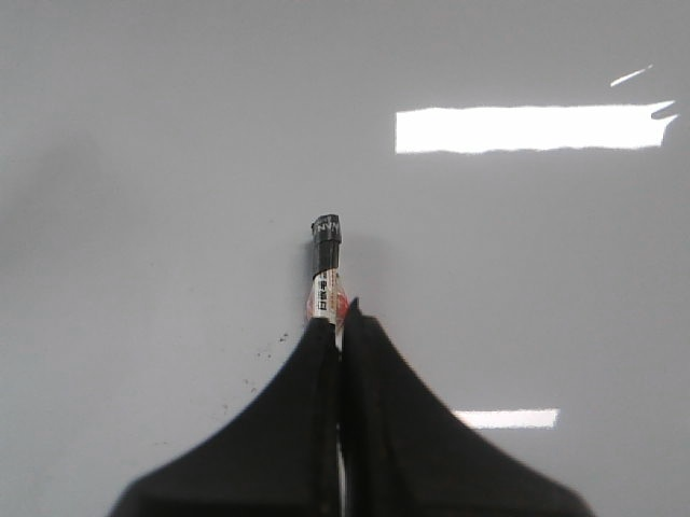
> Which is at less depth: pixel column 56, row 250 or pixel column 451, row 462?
Pixel column 451, row 462.
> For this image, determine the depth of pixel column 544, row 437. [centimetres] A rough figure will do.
Roughly 35 cm from the viewpoint.
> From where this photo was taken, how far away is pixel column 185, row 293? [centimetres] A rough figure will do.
Around 39 cm.
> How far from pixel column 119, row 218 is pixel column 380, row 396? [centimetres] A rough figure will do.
My estimate is 37 cm.
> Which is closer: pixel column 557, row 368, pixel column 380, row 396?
Pixel column 380, row 396, by the look of it.
